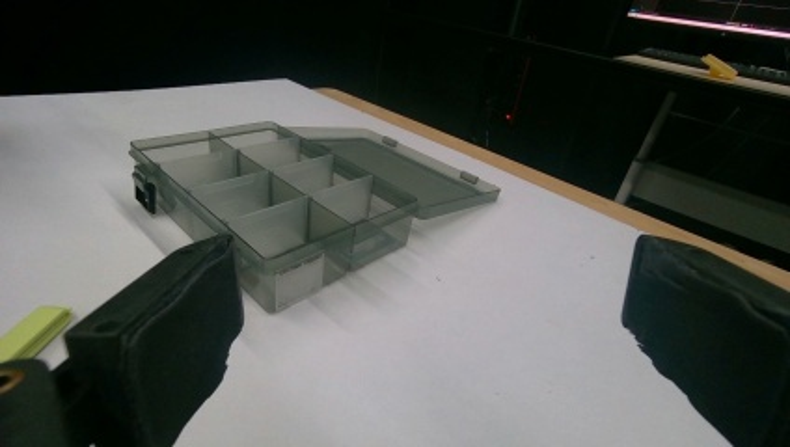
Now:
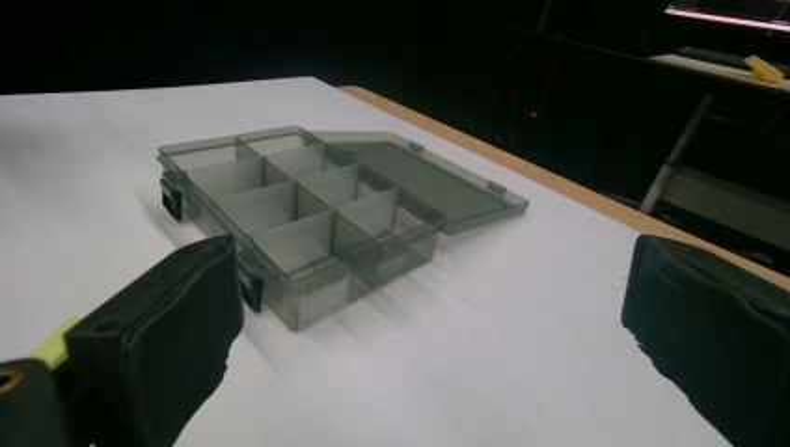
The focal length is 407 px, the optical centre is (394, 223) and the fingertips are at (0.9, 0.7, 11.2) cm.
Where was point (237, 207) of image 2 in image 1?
[212, 195]
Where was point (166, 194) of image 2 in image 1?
[139, 187]
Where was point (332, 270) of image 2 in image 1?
[306, 251]
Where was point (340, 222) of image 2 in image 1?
[314, 207]
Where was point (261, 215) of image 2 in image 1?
[236, 202]
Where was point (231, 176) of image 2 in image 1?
[205, 167]
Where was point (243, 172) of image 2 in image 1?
[217, 163]
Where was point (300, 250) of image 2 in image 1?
[276, 235]
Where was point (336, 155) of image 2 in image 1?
[310, 148]
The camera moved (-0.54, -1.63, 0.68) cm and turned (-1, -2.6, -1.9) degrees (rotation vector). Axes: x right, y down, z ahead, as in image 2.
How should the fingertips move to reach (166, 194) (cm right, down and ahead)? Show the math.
Same point in image 1: (139, 187)
Lens distortion: small
Corrected for the turn = (139, 187) rotated by (1, 2.6, 1.9) degrees = (165, 173)
Disparity in y = 173 − 194 = -21 px
Pixels from centre = 173 − 223 = -50 px
Depth = (focal length × move down − pixels from centre × move ahead) / disparity = (407 × (-1.63) − (-50) × 0.68) / (-21) = (-663.41 − (-34)) / (-21) = -629.41 / (-21) = 30.0 cm
Right of the camera = (x − centre x) × depth / focal length = (166 − 394) × 30.0 / 407 = -16.8 cm
Down from the camera = (y − centre y) × depth / focal length = (194 − 223) × 30.0 / 407 = -2.1 cm
Offset = (right, down, depth) − fingertips = (-16.8, -2.1, 30.0) − (0.9, 0.7, 11.2) = (-17.7, -2.8, 18.8) cm
If I closed now, would that point be between the fingertips? no
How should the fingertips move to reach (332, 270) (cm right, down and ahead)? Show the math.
Same point in image 1: (306, 251)
Lens distortion: small
Corrected for the turn = (306, 251) rotated by (1, 2.6, 1.9) degrees = (324, 241)
Disparity in y = 241 − 270 = -29 px
Pixels from centre = 241 − 223 = 18 px
Depth = (focal length × move down − pixels from centre × move ahead) / disparity = (407 × (-1.63) − 18 × 0.68) / (-29) = (-663.41 − 12.24) / (-29) = -675.65 / (-29) = 23.3 cm
Right of the camera = (x − centre x) × depth / focal length = (332 − 394) × 23.3 / 407 = -3.5 cm
Down from the camera = (y − centre y) × depth / focal length = (270 − 223) × 23.3 / 407 = 2.7 cm
Offset = (right, down, depth) − fingertips = (-3.5, 2.7, 23.3) − (0.9, 0.7, 11.2) = (-4.4, 2.0, 12.1) cm
If I closed now, would that point be between the fingertips? no
